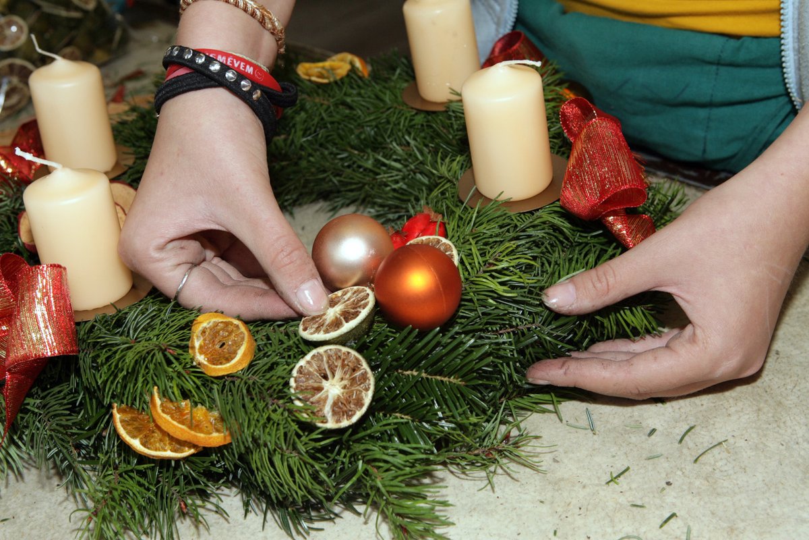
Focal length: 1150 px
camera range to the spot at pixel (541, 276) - 71.0 cm
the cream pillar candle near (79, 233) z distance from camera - 70.8 cm
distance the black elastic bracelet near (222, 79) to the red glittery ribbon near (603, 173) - 23.9 cm
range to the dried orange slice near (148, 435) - 65.2 cm
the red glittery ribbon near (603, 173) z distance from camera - 69.0 cm
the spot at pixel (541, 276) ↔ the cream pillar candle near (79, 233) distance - 28.6 cm
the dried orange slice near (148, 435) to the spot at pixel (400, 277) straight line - 16.9 cm
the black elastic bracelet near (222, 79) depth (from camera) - 70.8 cm
